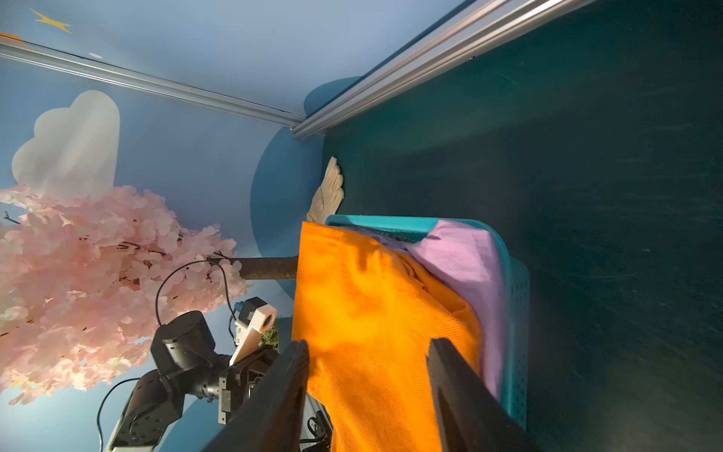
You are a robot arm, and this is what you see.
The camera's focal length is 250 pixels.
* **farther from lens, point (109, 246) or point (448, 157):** Point (109, 246)
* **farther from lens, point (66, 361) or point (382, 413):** Point (66, 361)
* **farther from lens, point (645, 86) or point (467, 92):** Point (467, 92)
